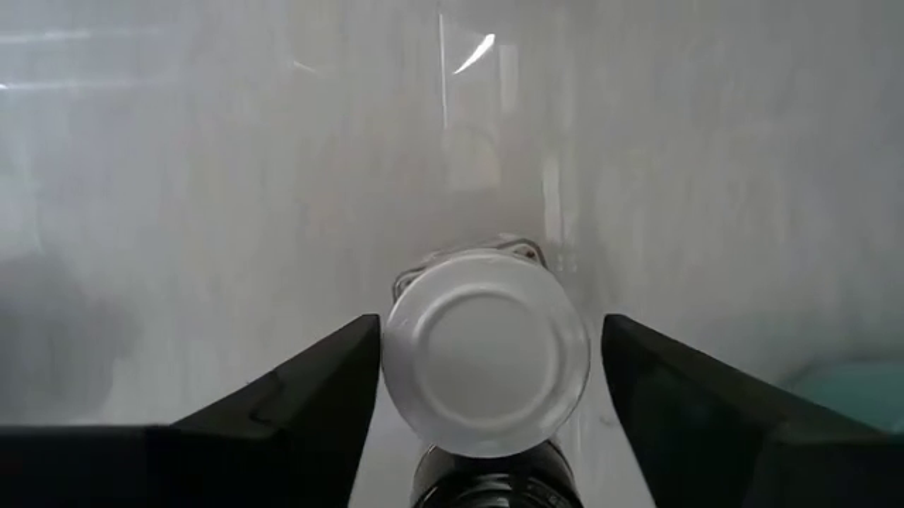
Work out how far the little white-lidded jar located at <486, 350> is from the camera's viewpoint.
3.9 inches.
